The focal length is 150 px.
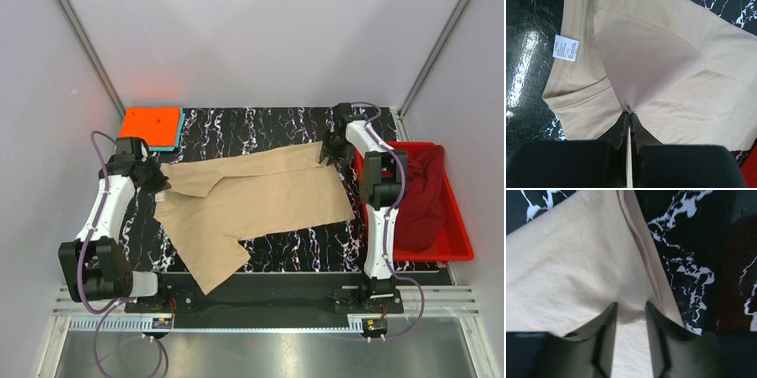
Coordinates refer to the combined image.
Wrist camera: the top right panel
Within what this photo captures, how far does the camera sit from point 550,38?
209 millimetres

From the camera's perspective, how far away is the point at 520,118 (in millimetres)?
232

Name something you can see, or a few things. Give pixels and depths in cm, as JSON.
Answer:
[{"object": "tan t-shirt", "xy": [670, 66], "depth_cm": 25.6}]

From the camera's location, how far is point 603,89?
0.871 ft

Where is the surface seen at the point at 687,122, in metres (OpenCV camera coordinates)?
(0.138, 0.067, 0.379)

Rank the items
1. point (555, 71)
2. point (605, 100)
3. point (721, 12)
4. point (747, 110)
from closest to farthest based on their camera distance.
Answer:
point (555, 71), point (605, 100), point (721, 12), point (747, 110)

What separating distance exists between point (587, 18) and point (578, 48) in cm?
4.4

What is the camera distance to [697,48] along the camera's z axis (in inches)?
12.05

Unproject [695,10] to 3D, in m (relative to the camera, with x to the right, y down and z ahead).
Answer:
(0.116, -0.154, 0.275)

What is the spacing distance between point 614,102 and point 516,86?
151mm

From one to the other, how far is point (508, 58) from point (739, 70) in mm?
471

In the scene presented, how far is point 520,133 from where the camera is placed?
240 mm

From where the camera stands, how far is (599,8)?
215 mm

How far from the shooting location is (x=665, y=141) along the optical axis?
374 millimetres

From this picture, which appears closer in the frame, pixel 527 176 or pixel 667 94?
pixel 527 176

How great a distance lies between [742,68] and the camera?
15.09 inches

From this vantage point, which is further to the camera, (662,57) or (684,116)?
(684,116)

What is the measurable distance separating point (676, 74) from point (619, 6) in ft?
0.46
